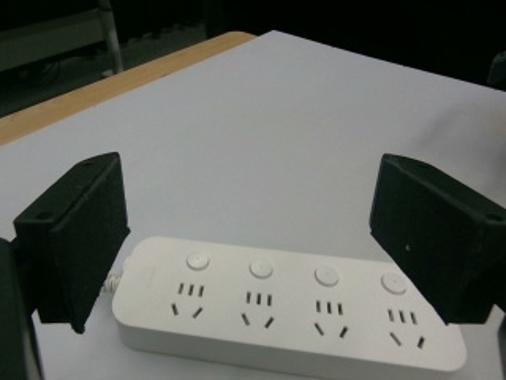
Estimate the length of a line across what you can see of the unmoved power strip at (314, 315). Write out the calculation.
Physical size ≈ 20.4 cm
Opposite edges: (115, 292), (459, 332)
Size in the image = √((459 − 115)² + (332 − 292)²) = 346 px
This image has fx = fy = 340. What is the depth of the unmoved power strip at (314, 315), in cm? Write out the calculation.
Depth = focal length × physical size ÷ size in the image = 340 × 20.4 ÷ 346 = 20.0 cm
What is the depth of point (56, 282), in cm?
7.5
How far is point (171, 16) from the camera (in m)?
2.885
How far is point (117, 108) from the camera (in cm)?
45.6
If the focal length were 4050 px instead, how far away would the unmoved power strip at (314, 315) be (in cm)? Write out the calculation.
Depth = focal length × physical size ÷ size in the image = 4050 × 20.4 ÷ 346 = 238.8 cm
